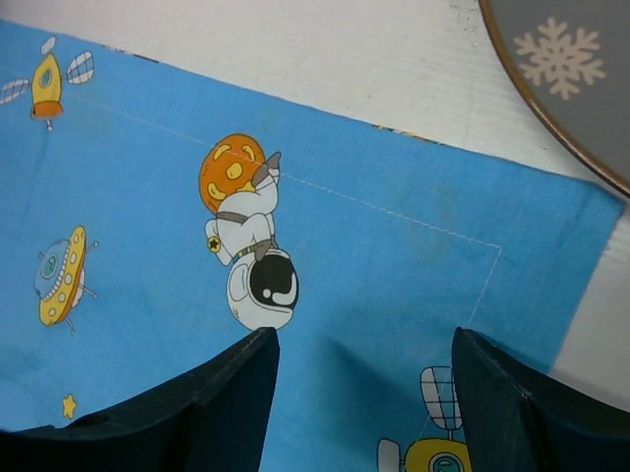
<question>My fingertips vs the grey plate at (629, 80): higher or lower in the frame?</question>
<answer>Lower.</answer>
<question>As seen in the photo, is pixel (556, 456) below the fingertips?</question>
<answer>Yes.</answer>
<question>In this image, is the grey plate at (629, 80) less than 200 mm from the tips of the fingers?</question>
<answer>Yes.</answer>
